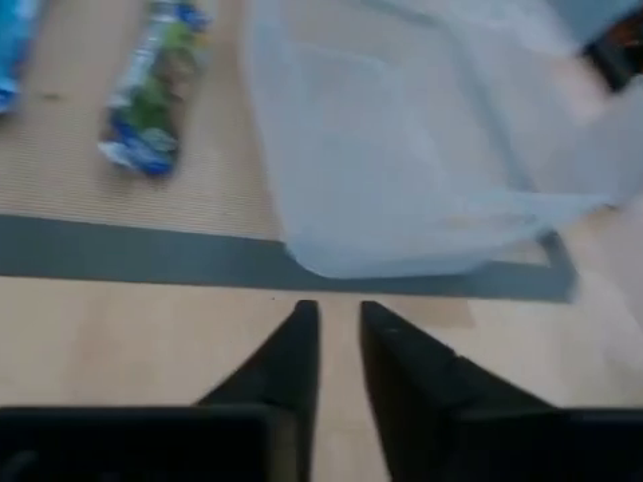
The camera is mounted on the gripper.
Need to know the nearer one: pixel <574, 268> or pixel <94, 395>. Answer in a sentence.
Pixel <94, 395> is the nearer one.
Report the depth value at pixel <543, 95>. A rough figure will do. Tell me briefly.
Roughly 0.43 m.
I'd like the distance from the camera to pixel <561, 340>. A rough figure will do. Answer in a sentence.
The camera is 0.25 m from pixel <561, 340>.
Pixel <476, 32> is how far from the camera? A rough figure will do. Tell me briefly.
Roughly 0.45 m.
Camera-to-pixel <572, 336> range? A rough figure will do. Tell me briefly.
Depth: 0.26 m.
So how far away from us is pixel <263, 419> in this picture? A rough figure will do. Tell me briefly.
About 0.03 m from the camera.
